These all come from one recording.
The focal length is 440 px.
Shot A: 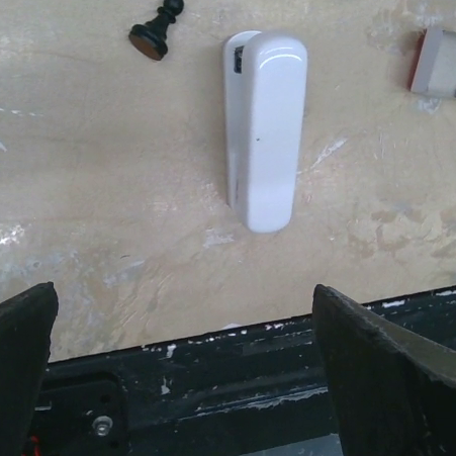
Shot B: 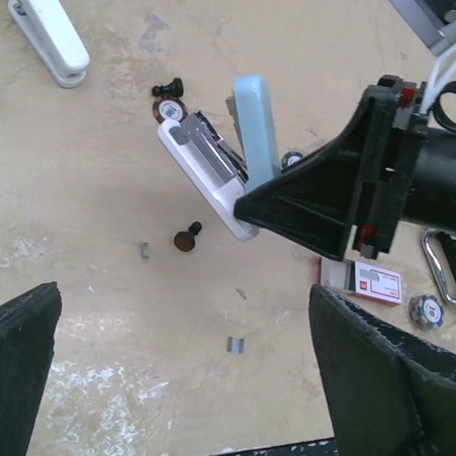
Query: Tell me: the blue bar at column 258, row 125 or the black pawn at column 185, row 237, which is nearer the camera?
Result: the blue bar
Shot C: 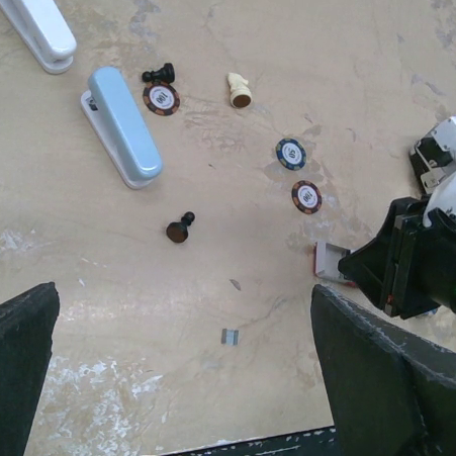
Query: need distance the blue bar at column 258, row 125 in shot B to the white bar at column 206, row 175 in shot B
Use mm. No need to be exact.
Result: 52 mm
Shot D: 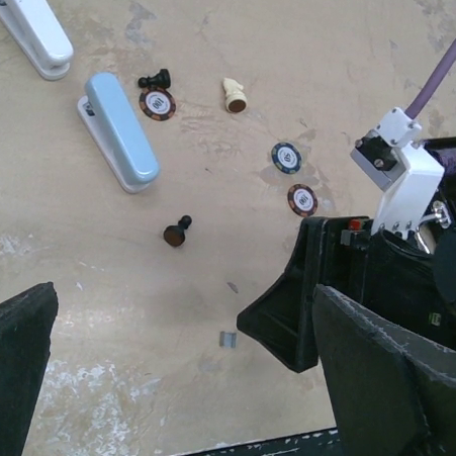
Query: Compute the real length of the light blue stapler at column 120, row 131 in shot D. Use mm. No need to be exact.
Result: 105 mm
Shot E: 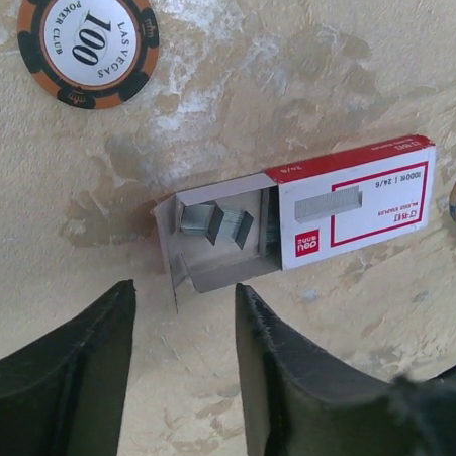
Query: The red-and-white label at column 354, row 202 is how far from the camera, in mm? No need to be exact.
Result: 164 mm
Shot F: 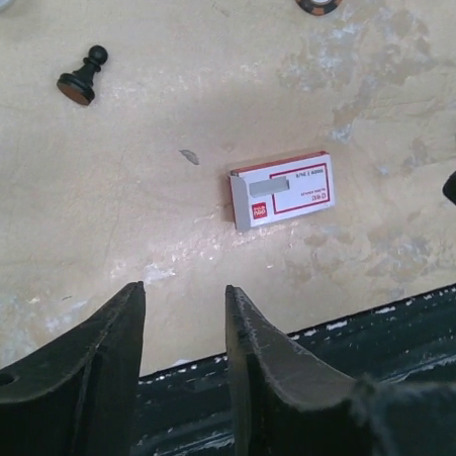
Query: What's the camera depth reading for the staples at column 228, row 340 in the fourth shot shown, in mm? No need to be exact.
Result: 409 mm
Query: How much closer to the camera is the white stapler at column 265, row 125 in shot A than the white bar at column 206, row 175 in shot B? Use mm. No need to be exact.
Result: 94 mm
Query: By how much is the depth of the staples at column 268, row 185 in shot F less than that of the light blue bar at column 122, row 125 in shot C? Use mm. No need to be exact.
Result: 93 mm
